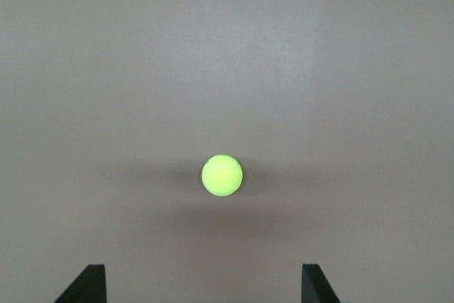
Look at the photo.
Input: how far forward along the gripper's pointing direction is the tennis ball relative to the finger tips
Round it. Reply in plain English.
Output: About 0.29 meters, forward only.
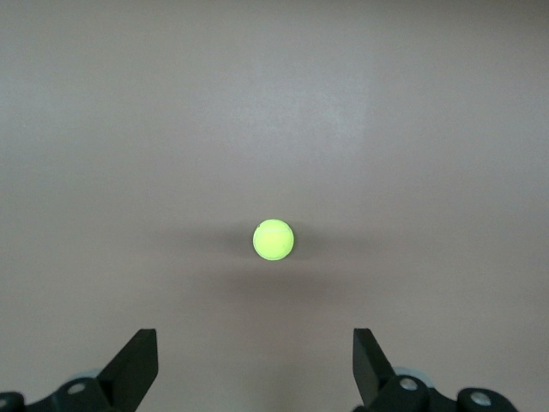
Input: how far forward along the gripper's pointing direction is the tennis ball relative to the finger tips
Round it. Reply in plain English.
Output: About 0.29 meters, forward only.
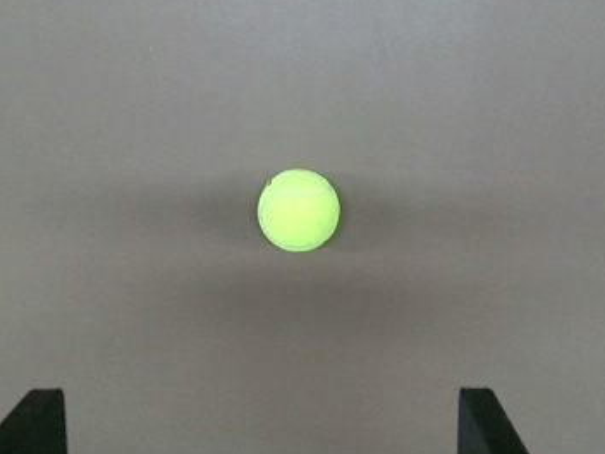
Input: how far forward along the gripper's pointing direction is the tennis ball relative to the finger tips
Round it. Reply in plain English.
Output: About 0.29 meters, forward only.
